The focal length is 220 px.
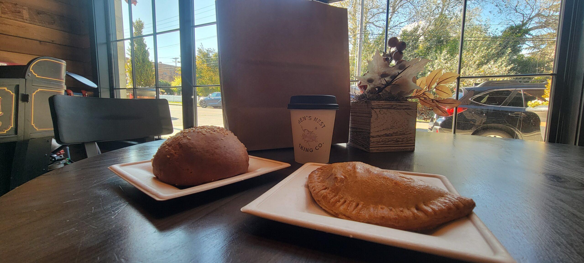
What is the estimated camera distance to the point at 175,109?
2.58m

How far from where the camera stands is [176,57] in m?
2.55

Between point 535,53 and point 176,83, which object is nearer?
point 535,53

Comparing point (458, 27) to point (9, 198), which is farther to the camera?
point (458, 27)

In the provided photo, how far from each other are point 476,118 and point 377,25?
3.59ft

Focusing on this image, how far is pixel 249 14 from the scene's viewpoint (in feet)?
2.09

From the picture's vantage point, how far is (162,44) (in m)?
2.68

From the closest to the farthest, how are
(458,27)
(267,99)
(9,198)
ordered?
(9,198) → (267,99) → (458,27)

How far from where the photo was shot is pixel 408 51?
6.08ft

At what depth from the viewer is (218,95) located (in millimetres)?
2236

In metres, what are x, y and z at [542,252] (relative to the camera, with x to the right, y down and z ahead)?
(0.23, 0.11, 0.20)

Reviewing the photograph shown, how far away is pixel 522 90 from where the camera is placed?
1511mm

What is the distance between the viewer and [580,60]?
1.27 meters

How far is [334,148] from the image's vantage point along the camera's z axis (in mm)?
756

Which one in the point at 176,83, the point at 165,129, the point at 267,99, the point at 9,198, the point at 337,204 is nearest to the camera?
the point at 337,204

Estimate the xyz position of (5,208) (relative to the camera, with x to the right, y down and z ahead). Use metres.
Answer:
(-0.37, 0.10, 0.28)

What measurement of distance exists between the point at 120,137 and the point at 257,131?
0.89 meters

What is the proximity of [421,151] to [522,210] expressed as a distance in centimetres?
44

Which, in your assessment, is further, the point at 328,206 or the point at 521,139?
the point at 521,139

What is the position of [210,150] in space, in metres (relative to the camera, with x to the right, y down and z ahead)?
(-0.15, 0.03, 0.39)

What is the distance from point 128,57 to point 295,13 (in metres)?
3.43

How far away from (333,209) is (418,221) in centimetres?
9

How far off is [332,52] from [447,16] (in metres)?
1.60
